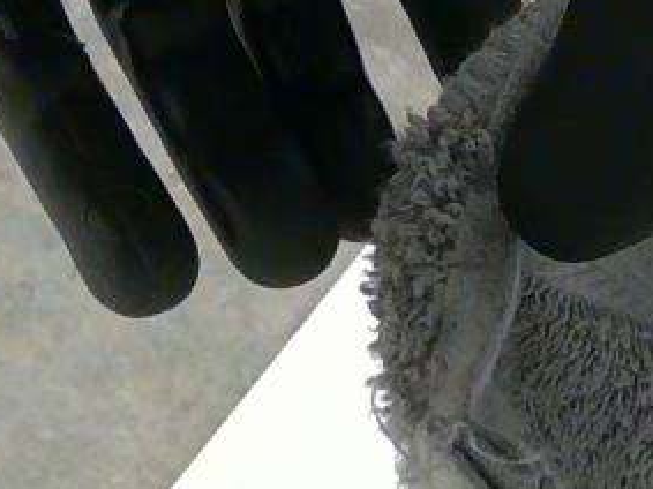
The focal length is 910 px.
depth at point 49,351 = 62.8 centimetres
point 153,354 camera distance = 65.0 centimetres
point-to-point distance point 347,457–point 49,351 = 25.6 centimetres
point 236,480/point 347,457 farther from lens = Point 236,480
